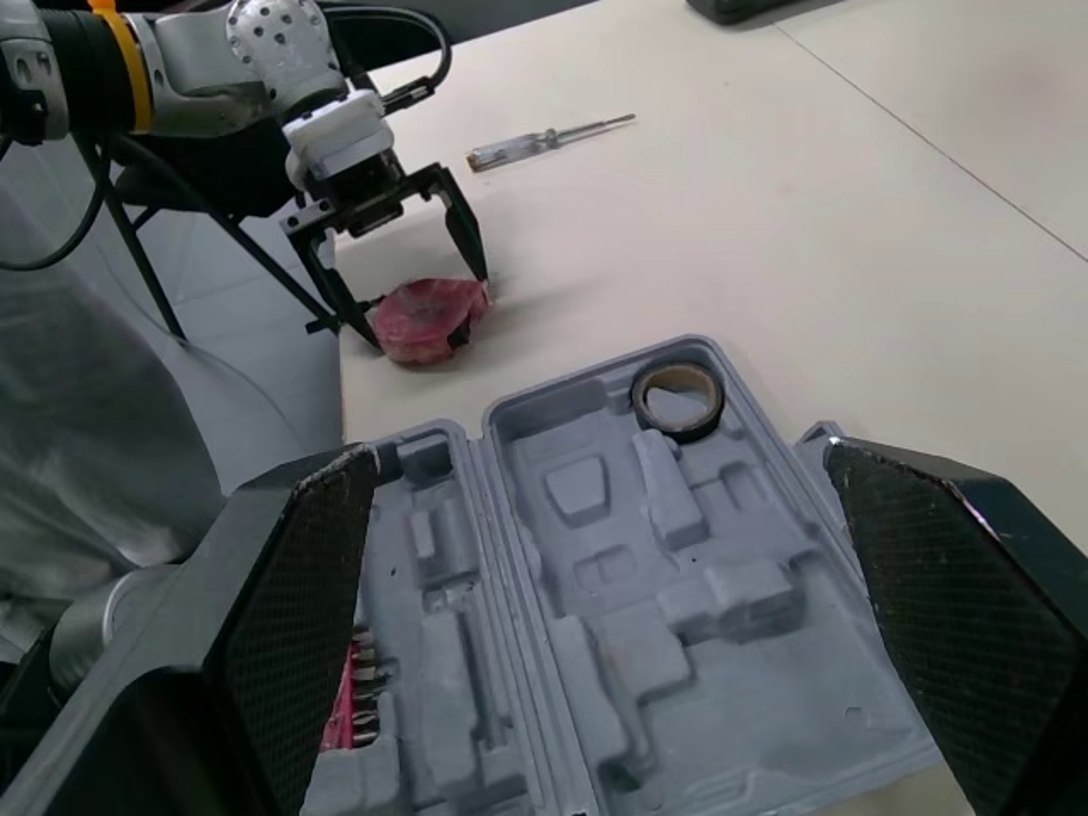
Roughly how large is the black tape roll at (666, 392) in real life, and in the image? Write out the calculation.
True size ≈ 4.4 cm
Opposite edges: (637, 379), (720, 417)
Size in pixels = sqrt((720 - 637)^2 + (417 - 379)^2) = 91 px
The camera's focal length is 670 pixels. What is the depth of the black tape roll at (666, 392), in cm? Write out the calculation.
Distance = focal length * true size / size in pixels = 670 * 4.4 / 91 = 32.4 cm
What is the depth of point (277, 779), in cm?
6.5
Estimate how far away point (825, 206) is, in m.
0.399
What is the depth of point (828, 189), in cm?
40.8
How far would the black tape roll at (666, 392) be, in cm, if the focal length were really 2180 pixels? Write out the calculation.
Distance = focal length * true size / size in pixels = 2180 * 4.4 / 91 = 105.4 cm
